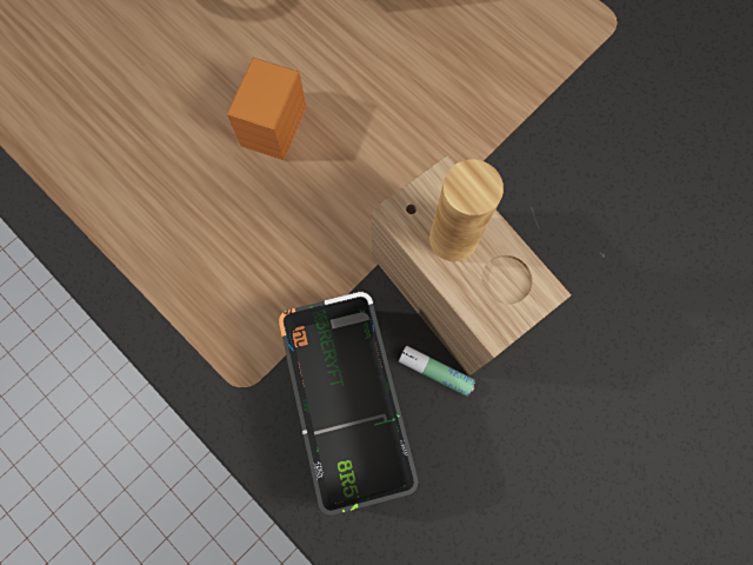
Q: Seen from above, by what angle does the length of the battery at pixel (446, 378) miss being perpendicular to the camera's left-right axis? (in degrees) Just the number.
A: 64
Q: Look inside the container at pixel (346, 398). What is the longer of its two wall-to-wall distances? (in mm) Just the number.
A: 100
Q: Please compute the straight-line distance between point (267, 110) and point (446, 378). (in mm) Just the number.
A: 184
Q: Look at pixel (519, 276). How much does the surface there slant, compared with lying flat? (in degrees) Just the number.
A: 0
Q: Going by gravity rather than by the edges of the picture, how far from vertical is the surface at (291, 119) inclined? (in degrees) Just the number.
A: 0
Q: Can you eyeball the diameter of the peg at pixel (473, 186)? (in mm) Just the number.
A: 23
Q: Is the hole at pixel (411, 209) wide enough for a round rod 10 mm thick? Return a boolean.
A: False
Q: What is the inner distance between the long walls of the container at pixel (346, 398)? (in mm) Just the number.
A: 46
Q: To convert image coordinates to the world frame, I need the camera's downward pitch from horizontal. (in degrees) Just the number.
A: 75
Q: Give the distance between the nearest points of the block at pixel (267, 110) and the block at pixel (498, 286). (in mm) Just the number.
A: 84
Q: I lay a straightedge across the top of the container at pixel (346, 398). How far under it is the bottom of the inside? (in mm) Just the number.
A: 42
